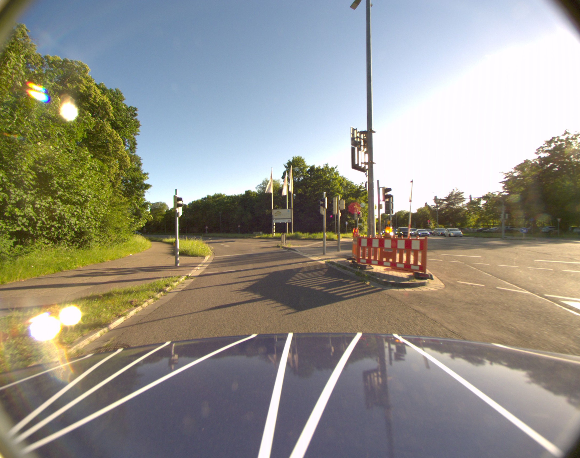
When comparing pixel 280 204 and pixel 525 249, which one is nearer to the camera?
pixel 525 249

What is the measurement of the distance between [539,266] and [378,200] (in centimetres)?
646

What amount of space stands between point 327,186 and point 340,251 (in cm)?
3491

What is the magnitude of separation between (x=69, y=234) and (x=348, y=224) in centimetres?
4264

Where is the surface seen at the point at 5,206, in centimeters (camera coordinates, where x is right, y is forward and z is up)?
(-1046, 746, 92)

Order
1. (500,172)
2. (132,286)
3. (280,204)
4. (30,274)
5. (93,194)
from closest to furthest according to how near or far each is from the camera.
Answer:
(132,286), (30,274), (93,194), (280,204), (500,172)

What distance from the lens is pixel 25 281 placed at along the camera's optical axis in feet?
21.3

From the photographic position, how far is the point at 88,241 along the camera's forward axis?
12325mm

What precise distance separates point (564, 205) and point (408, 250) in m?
52.7

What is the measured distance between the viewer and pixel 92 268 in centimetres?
897

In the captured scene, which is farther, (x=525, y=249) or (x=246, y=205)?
(x=246, y=205)

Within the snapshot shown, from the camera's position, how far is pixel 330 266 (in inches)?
337

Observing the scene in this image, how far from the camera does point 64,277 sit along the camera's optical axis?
7292mm

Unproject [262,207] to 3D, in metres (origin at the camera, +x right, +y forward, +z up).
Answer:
(-8.70, 61.06, 7.04)

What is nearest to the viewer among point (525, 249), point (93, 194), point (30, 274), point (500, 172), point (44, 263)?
point (30, 274)

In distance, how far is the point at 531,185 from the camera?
37.2 meters

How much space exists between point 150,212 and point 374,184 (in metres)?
30.7

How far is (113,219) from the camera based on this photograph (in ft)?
47.9

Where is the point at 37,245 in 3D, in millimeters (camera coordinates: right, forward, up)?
(-10813, 8685, -606)

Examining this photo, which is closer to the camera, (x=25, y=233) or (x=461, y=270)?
(x=461, y=270)

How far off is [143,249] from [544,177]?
196 feet

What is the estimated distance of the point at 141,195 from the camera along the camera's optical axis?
26.3 metres

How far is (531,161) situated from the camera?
3720 centimetres
